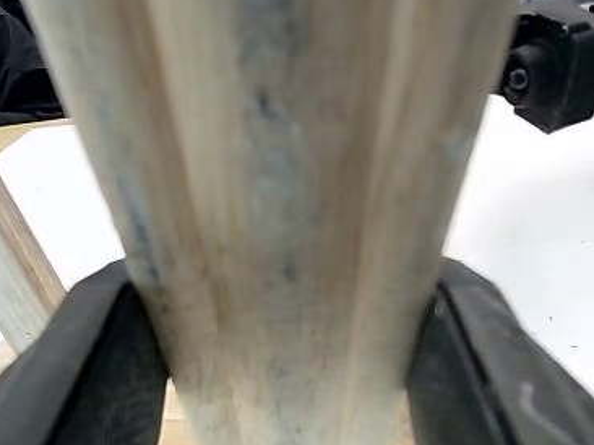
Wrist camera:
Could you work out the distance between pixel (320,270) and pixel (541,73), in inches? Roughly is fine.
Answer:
roughly 7in
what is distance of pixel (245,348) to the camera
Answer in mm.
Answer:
roughly 77mm
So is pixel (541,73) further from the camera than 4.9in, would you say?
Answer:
yes
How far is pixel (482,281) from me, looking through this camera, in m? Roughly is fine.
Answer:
roughly 0.08m
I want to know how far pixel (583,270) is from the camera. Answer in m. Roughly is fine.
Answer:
roughly 0.29m
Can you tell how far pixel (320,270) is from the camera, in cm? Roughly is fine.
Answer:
roughly 7cm
